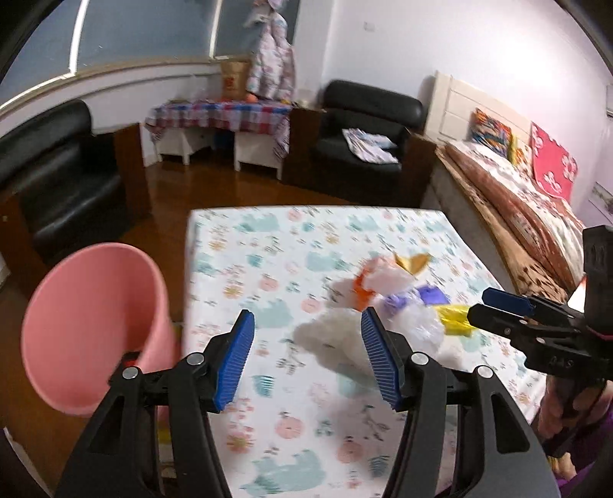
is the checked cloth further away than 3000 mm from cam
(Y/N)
N.
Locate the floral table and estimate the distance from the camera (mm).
<268, 383>, 199 mm
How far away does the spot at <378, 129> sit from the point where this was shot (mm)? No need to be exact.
I'd say 1581 mm.
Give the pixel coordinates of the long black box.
No long black box in view, so I can't say.
